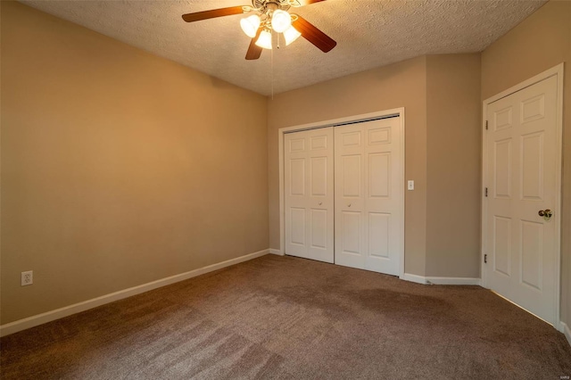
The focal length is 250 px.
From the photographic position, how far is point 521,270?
7.91 ft

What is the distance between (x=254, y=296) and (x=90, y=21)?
10.2ft

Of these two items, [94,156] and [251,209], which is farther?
[251,209]

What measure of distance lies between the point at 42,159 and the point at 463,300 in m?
4.16

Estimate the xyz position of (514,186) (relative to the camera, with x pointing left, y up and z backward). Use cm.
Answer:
(-223, 3, -247)

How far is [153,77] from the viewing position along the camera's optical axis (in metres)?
2.91

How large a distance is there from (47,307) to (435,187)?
408 cm

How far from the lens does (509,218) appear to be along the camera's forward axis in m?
2.53

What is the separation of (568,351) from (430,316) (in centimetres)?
85

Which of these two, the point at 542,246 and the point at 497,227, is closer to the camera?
the point at 542,246

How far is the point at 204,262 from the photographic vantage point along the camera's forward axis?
3.44 meters

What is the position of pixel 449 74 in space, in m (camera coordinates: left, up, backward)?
(-1.89, 1.34, -2.94)

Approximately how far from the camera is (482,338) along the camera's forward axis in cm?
195

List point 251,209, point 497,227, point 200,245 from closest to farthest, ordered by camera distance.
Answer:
point 497,227 → point 200,245 → point 251,209

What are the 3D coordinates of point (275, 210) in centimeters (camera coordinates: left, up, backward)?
(18, -36, -438)

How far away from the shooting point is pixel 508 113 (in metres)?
2.54

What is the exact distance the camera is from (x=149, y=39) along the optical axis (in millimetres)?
2621

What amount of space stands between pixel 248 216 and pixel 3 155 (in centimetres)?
273

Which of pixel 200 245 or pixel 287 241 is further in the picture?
pixel 287 241

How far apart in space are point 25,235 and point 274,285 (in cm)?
235

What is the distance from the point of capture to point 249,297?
2.70 meters

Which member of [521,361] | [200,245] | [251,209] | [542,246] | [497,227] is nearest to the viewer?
[521,361]

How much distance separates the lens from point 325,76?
3564mm
